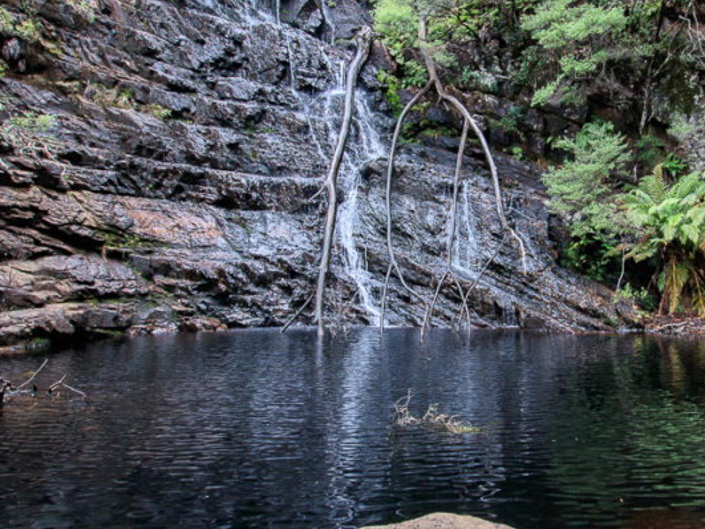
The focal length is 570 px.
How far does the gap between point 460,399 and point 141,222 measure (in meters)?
9.89

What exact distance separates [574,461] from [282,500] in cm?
236

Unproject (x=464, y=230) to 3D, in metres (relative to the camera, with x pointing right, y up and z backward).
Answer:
(3.23, 0.96, -15.84)

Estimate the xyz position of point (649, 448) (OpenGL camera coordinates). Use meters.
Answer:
(2.68, -1.66, -4.74)

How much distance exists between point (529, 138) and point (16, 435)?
17.1 metres

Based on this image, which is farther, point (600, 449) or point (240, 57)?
point (240, 57)

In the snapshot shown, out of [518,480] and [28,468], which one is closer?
[518,480]

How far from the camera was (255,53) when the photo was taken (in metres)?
18.8

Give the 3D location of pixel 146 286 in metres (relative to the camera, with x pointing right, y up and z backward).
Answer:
(-4.24, -0.46, -13.71)

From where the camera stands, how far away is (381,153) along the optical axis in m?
17.5

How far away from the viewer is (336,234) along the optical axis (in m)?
15.8

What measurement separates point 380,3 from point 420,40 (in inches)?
98.8

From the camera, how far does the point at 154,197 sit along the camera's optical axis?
15.0 metres

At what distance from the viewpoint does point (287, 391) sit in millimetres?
7549

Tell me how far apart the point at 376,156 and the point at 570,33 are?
6493mm

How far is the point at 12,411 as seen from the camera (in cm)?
701

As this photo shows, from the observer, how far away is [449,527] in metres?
2.77

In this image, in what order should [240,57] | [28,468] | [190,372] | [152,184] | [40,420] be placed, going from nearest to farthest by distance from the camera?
1. [28,468]
2. [40,420]
3. [190,372]
4. [152,184]
5. [240,57]

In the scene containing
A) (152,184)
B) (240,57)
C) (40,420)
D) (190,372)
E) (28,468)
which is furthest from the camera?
(240,57)

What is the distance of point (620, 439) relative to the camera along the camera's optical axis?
16.6 feet

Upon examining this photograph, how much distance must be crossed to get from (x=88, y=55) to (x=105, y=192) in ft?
13.7

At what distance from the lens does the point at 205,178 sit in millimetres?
15576

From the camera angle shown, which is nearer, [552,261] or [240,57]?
[552,261]
